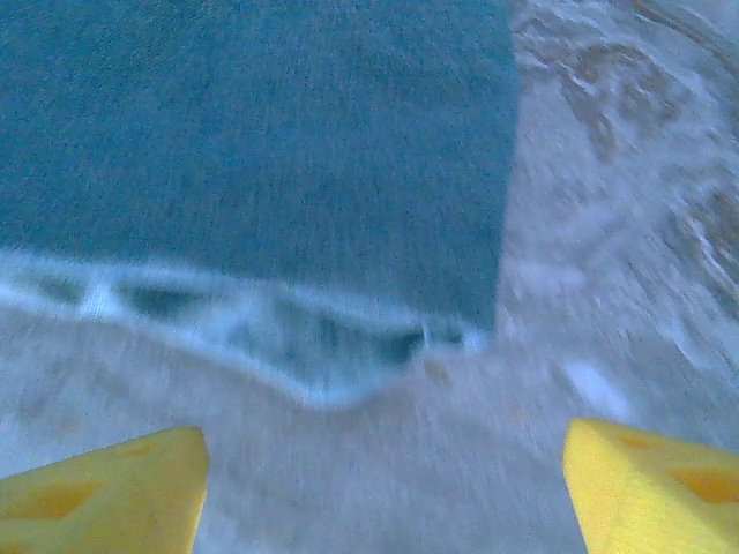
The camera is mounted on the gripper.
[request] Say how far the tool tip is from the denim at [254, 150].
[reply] The gap is 8.9 cm.
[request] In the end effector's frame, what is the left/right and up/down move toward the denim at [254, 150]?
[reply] The gripper should go 3.7 cm to the left and 4.8 cm up.
